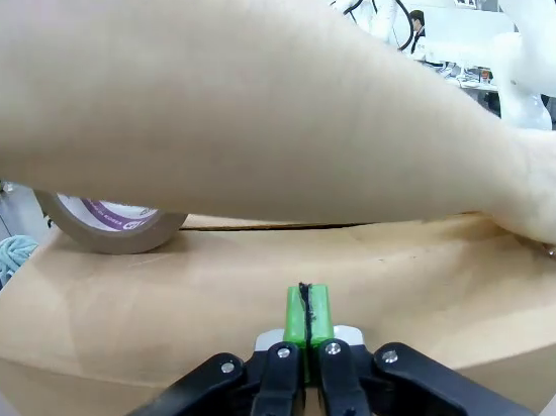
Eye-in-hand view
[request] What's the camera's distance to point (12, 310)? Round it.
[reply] 0.17 metres
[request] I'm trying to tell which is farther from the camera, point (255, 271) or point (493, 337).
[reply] point (255, 271)
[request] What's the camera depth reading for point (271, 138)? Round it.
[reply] 0.11 metres
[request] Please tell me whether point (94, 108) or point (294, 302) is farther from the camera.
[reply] point (294, 302)
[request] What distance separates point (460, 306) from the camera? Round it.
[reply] 0.16 metres
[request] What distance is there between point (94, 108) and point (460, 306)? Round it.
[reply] 0.18 metres
